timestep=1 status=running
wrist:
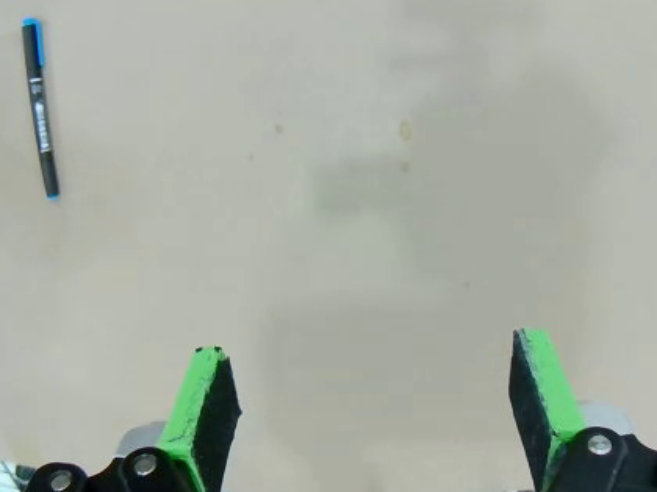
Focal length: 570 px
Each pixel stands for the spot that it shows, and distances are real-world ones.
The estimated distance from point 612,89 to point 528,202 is 9.2 centimeters.
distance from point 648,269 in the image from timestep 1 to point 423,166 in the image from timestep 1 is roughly 17.5 centimeters
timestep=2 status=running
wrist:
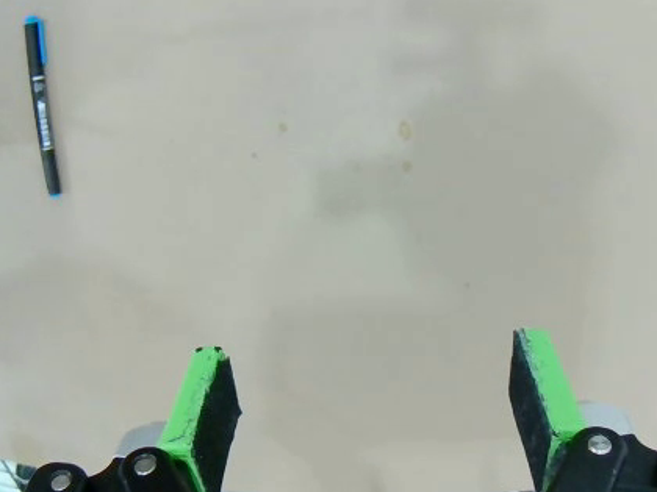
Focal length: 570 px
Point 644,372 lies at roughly 37.3 centimeters from the camera.
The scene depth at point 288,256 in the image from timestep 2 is 37.6 centimeters.
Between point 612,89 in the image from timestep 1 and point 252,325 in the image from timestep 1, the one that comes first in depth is point 612,89 in the image from timestep 1.
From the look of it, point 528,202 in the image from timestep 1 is 34.5 centimeters from the camera.
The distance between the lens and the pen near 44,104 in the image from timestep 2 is 36.2 centimeters.
